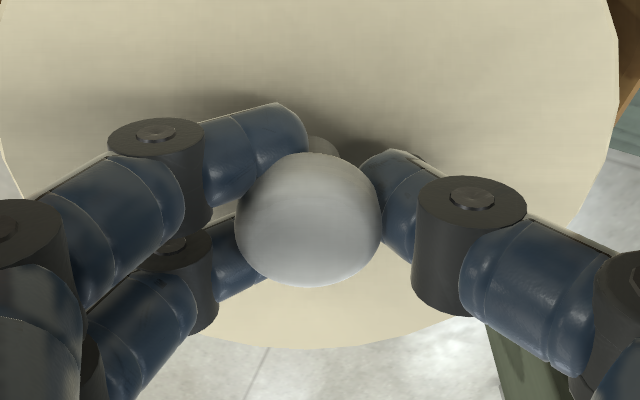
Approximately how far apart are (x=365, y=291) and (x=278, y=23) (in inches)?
2.96

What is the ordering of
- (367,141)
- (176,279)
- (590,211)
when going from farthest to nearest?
(590,211), (367,141), (176,279)

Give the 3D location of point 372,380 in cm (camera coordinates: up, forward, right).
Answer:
(-49.0, 165.5, 14.3)

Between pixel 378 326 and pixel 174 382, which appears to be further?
pixel 174 382

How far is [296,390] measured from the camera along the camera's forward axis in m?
1.682

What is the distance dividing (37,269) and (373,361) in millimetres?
1589

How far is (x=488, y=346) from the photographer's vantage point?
1.560 meters

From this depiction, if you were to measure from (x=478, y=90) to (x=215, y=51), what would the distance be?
0.172ft

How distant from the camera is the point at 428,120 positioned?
0.126 meters

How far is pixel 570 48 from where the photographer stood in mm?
117

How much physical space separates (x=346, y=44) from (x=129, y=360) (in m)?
0.068

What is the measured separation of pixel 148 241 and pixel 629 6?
173mm

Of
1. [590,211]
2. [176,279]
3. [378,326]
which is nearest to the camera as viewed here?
[176,279]

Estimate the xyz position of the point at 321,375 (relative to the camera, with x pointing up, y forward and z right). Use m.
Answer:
(-0.471, 1.635, 0.004)

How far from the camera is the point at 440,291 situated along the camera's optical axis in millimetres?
105

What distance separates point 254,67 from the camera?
118 millimetres

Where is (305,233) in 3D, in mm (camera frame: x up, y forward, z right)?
(-6, 111, -3)

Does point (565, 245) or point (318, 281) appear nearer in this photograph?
point (565, 245)

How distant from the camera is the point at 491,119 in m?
0.127

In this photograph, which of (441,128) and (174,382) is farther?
(174,382)

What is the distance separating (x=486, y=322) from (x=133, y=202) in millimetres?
60

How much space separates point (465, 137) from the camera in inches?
5.09

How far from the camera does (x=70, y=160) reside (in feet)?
0.429
